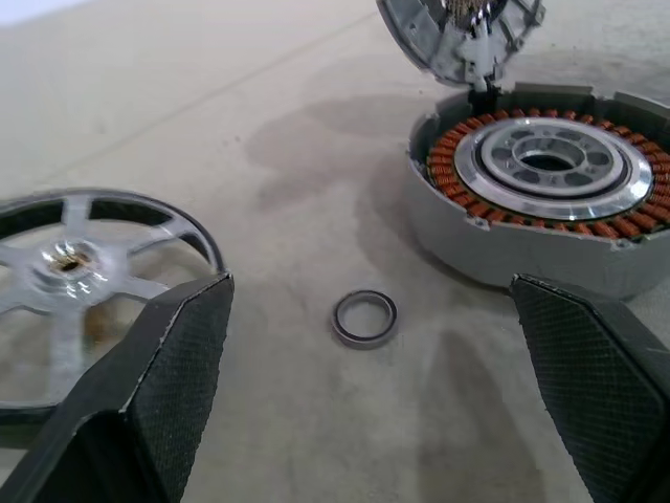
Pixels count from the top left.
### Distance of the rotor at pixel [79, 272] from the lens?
about 11.4 centimetres

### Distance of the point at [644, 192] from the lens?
about 12.0 centimetres

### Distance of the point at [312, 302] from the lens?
about 13.0 centimetres

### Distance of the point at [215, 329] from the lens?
about 9.1 centimetres

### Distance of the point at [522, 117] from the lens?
about 15.0 centimetres

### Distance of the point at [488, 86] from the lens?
about 16.1 centimetres

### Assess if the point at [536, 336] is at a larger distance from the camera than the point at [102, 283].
no

